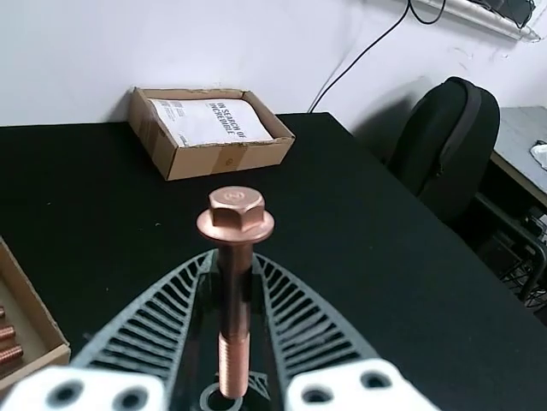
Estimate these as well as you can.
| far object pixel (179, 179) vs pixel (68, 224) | pixel (179, 179) |
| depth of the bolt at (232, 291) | 123 millimetres |
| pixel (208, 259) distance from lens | 126 millimetres |
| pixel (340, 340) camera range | 91 millimetres |
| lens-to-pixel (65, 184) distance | 489 millimetres |
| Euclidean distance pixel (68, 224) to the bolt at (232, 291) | 382 millimetres |
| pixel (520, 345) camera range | 512 millimetres |
